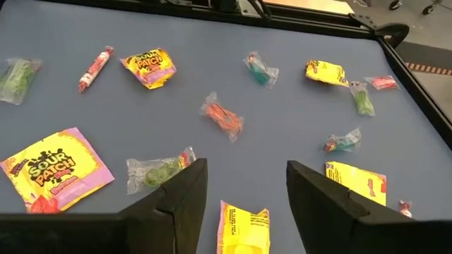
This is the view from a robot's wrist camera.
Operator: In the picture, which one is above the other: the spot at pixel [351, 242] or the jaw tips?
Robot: the jaw tips
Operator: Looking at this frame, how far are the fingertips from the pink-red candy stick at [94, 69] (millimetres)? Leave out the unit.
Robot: 303
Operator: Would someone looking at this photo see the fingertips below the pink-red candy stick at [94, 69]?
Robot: yes
